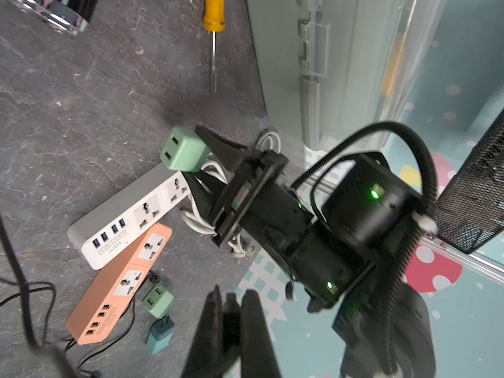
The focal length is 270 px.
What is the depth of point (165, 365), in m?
0.598
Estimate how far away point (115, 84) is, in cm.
26.5
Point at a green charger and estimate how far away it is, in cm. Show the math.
Pixel: (184, 154)
Endpoints: (174, 170), (195, 132)
Span in pixels = √((195 - 174)² + (170 - 132)²) = 43 px
True span ≈ 4.5 cm
Depth = focal length × true span / span in pixels = 270 × 4.5 / 43 = 28.3 cm
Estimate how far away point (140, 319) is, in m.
0.453
